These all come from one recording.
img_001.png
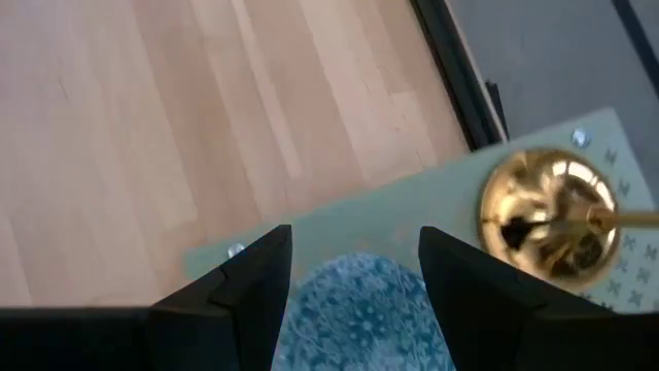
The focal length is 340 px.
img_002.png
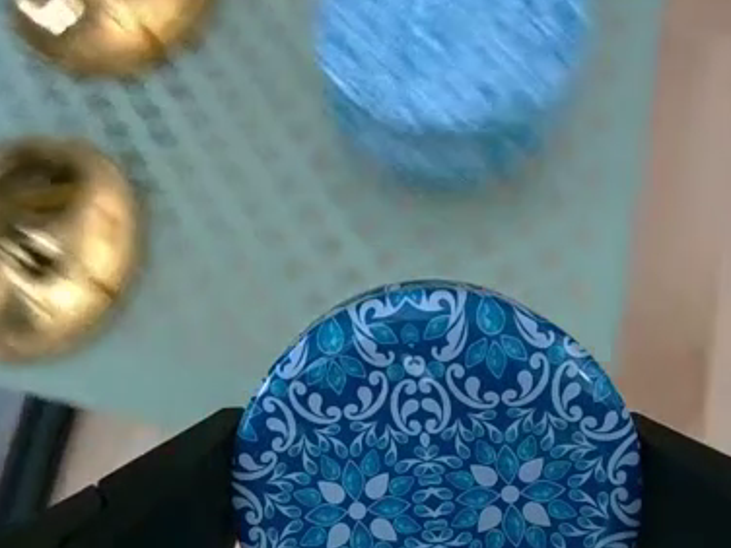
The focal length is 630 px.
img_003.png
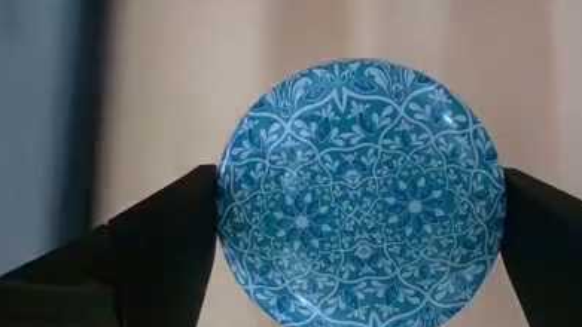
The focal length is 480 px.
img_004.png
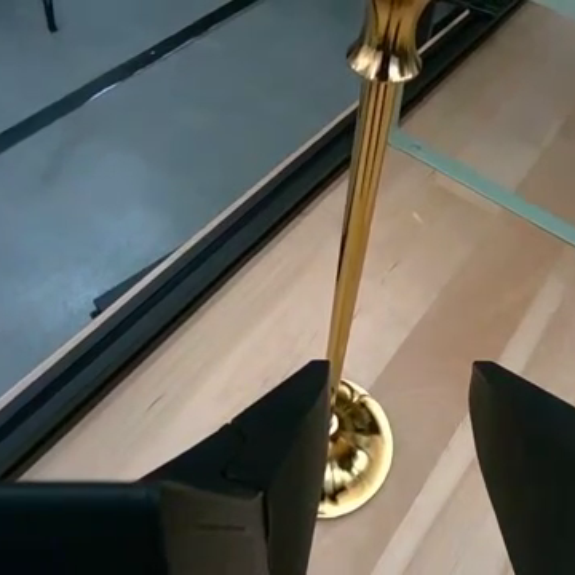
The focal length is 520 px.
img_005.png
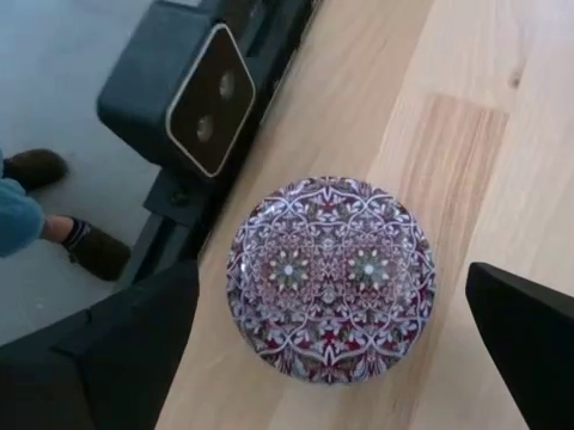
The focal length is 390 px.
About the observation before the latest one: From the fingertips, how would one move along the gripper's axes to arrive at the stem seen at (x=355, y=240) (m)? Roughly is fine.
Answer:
0.01 m to the left / 0.03 m up / 0.01 m forward.
